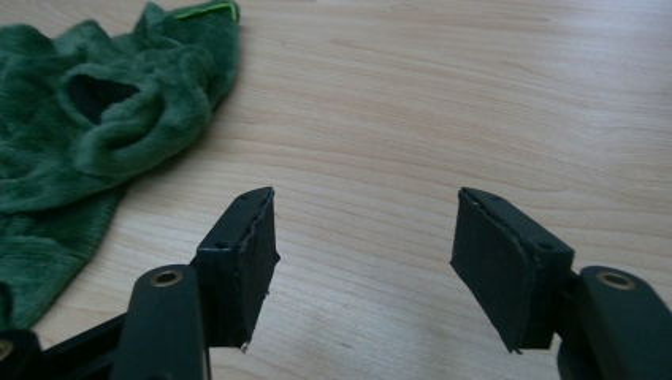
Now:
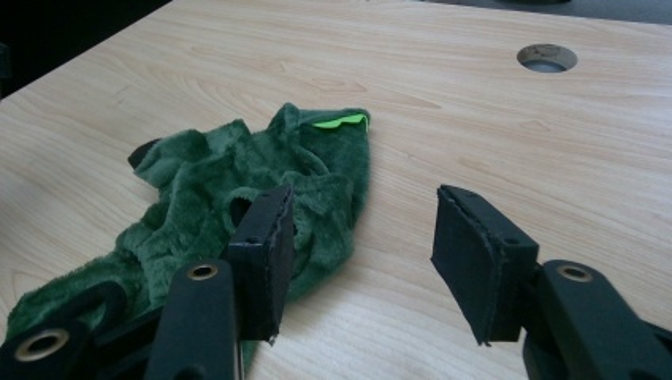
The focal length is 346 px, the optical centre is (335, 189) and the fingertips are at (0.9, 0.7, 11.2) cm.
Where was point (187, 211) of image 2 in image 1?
[16, 99]
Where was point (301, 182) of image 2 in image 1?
[152, 57]
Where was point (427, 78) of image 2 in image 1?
out of view
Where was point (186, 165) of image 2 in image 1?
[16, 57]
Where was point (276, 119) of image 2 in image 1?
[140, 23]
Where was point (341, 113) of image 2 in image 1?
[207, 4]
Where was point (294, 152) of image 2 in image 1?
[153, 43]
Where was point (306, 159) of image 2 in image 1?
[165, 44]
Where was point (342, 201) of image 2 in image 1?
[196, 67]
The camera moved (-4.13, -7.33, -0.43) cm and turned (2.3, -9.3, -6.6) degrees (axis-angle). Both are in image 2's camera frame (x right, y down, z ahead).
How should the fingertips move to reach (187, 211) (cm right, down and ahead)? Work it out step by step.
Same point in image 1: (16, 99)
Lens distortion: small
With the camera's turn undone = (16, 99) rotated by (-2.3, 9.3, 6.6) degrees = (119, 95)
Disparity in y = 95 - 211 = -116 px
Pixels from centre = 95 - 189 = -94 px
Depth = (focal length × move down - pixels from centre × move ahead) / disparity = (346 × (-7.33) - (-94) × (-0.43)) / (-116) = (-2536.18 - 40.42) / (-116) = -2576.6 / (-116) = 22.2 cm
Right of the camera = (x - centre x) × depth / focal length = (187 - 335) × 22.2 / 346 = -9.5 cm
Down from the camera = (y - centre y) × depth / focal length = (211 - 189) × 22.2 / 346 = 1.4 cm
Offset = (right, down, depth) - fingertips = (-9.5, 1.4, 22.2) - (0.9, 0.7, 11.2) = (-10.4, 0.7, 11.0) cm
Between the fingers? no
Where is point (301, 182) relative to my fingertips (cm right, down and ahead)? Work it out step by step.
Same point in image 1: (152, 57)
Lens distortion: small
With the camera's turn undone = (152, 57) rotated by (-2.3, 9.3, 6.6) degrees = (235, 65)
Disparity in y = 65 - 182 = -117 px
Pixels from centre = 65 - 189 = -124 px
Depth = (focal length × move down - pixels from centre × move ahead) / disparity = (346 × (-7.33) - (-124) × (-0.43)) / (-117) = (-2536.18 - 53.32) / (-117) = -2589.5 / (-117) = 22.1 cm
Right of the camera = (x - centre x) × depth / focal length = (301 - 335) × 22.1 / 346 = -2.2 cm
Down from the camera = (y - centre y) × depth / focal length = (182 - 189) × 22.1 / 346 = -0.4 cm
Offset = (right, down, depth) - fingertips = (-2.2, -0.4, 22.1) - (0.9, 0.7, 11.2) = (-3.1, -1.1, 10.9) cm
Between the fingers? no
